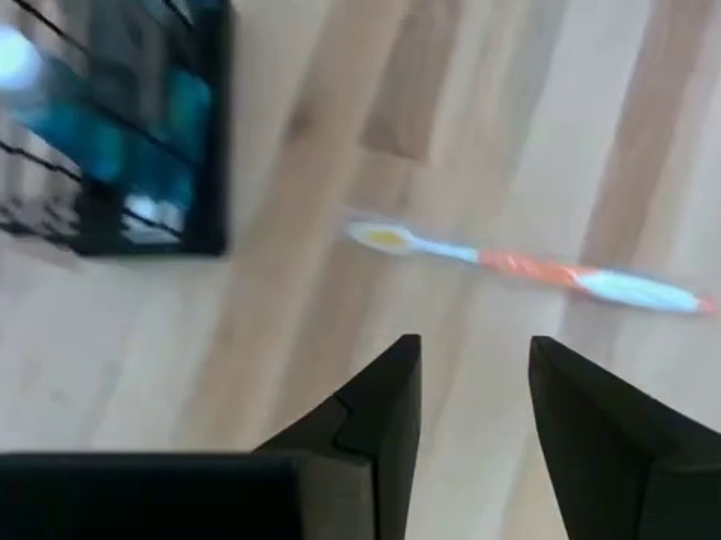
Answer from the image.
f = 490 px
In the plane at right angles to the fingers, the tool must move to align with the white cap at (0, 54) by 0.169 m to the left and 0.068 m up.
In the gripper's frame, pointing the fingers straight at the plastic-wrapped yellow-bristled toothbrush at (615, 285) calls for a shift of 0.083 m to the right and 0.038 m down.
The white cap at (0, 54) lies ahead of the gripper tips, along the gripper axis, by 0.098 m.
